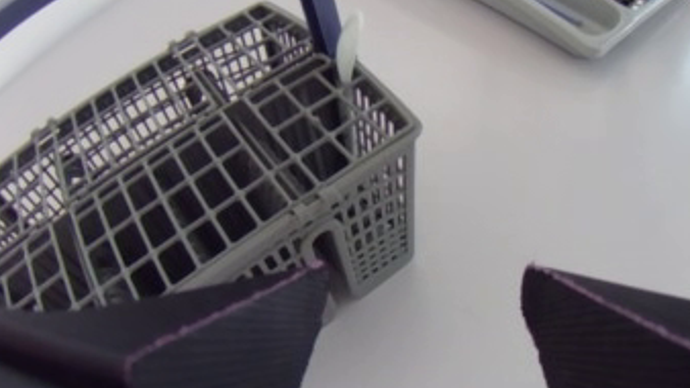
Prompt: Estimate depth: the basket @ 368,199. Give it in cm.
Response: It's roughly 20.7 cm from the lens.

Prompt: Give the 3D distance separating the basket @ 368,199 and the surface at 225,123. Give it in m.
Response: About 0.074 m.

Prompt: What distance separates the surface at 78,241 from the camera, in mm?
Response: Close to 180 mm.

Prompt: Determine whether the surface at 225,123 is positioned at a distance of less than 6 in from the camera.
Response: Nope.

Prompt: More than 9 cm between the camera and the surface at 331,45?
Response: Yep.

